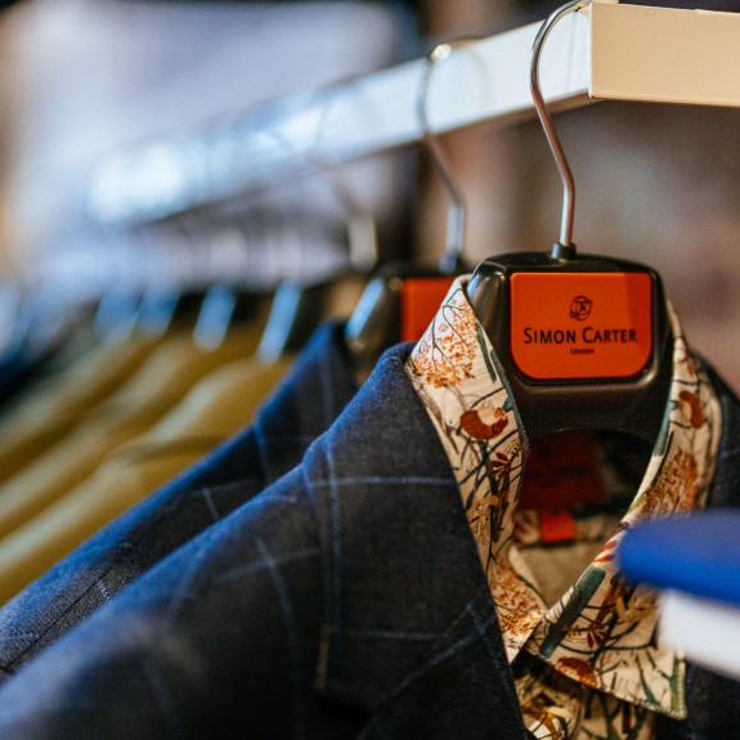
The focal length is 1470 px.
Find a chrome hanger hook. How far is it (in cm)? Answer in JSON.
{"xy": [442, 160], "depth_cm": 67.9}
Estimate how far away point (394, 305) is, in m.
0.637
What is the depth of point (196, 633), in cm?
46.3
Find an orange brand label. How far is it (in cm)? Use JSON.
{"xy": [581, 324], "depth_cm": 55.2}
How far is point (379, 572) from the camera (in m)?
0.495
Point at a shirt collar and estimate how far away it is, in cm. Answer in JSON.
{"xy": [492, 490], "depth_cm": 53.5}
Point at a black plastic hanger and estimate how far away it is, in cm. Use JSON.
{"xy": [403, 273], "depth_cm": 64.2}
